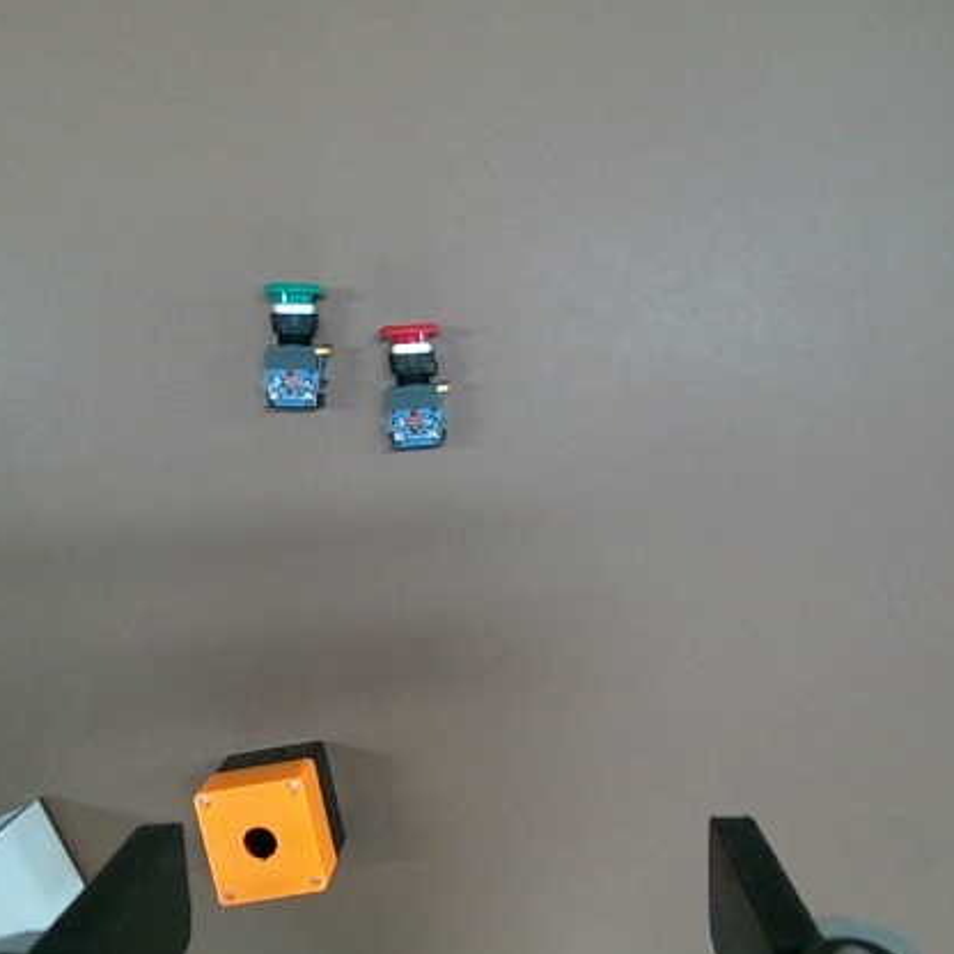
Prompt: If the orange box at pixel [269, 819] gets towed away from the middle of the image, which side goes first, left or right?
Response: Left.

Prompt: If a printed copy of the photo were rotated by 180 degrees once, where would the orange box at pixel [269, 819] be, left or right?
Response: Right.

